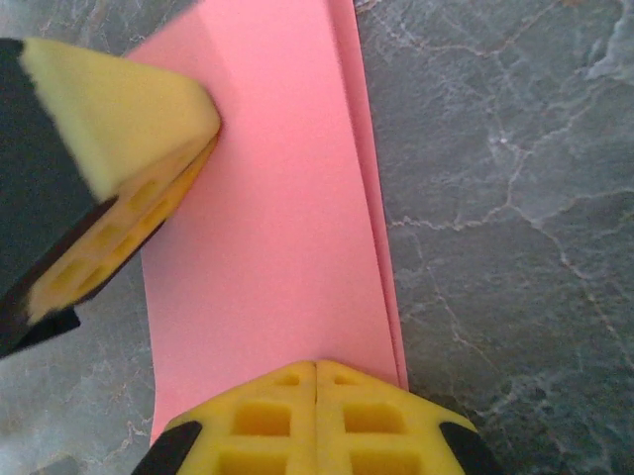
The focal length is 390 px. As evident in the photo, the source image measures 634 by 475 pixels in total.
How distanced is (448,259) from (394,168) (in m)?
0.017

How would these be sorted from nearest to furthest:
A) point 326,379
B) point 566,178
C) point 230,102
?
1. point 566,178
2. point 326,379
3. point 230,102

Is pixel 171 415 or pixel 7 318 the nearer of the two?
pixel 7 318

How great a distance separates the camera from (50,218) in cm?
6.3

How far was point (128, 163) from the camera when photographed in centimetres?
7.0

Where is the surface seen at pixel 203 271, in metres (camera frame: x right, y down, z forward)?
(-0.032, 0.010, 0.104)

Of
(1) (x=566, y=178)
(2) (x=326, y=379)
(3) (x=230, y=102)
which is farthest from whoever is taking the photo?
(3) (x=230, y=102)

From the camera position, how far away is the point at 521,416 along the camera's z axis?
2.22 inches

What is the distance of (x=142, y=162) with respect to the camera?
0.072m

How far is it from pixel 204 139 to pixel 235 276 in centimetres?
3.4

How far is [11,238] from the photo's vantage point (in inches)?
2.42

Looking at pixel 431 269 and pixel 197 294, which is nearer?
pixel 431 269

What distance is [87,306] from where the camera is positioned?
0.447ft

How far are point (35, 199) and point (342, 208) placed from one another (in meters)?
0.053

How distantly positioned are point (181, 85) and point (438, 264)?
67mm

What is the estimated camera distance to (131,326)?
0.120 m

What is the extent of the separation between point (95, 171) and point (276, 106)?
38mm

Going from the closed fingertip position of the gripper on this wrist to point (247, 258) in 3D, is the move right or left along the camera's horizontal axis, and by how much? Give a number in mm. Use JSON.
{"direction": "left", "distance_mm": 18}

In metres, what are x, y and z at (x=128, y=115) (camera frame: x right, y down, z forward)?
(-0.038, -0.023, 0.075)

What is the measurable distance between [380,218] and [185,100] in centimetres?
5.1

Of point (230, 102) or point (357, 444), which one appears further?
point (230, 102)

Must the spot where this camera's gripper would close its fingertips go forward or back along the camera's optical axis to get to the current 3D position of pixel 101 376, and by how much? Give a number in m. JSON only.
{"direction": "forward", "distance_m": 0.041}

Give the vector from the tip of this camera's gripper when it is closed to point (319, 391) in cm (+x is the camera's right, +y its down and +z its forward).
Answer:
(-0.1, -0.7, -2.4)

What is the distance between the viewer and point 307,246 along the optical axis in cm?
8.2

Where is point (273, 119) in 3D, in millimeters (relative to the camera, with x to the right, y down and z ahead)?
(-10, -25, 85)

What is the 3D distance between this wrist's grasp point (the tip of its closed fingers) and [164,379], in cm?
5.2

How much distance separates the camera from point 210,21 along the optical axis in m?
0.092
